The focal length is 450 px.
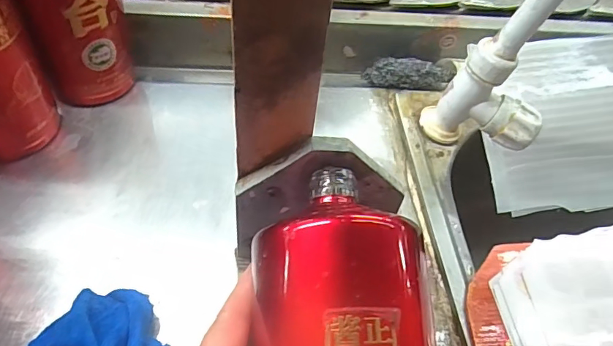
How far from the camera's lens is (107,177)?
1.188 feet

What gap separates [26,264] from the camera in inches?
12.40

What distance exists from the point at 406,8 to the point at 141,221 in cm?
33.5

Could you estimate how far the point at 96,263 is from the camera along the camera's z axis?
31.8 centimetres

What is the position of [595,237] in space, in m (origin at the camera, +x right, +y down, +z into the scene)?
(0.229, 0.051, 0.358)

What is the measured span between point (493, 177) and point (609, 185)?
0.418 ft

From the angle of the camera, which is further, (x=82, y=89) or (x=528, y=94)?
(x=528, y=94)

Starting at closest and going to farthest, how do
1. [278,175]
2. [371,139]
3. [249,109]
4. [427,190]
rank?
[249,109]
[278,175]
[427,190]
[371,139]

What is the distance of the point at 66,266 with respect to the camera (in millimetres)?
316

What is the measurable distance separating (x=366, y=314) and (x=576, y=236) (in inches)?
10.24

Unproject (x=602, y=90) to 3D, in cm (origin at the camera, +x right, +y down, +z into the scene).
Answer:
(29.7, -8.3, 45.4)

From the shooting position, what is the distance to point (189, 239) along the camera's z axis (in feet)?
1.116

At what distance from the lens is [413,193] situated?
378 mm

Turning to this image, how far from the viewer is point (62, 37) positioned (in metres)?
0.340

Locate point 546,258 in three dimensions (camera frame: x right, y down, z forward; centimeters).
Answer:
(17.8, 6.3, 33.5)

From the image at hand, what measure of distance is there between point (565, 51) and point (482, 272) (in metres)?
0.268

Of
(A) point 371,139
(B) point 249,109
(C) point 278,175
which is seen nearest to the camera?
(B) point 249,109

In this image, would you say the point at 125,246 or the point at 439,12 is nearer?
the point at 125,246

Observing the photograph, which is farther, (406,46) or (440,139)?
(406,46)

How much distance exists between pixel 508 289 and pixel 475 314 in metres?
0.031

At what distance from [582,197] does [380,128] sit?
208mm

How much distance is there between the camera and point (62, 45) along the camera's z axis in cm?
34.5

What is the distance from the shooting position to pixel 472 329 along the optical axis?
12.03 inches
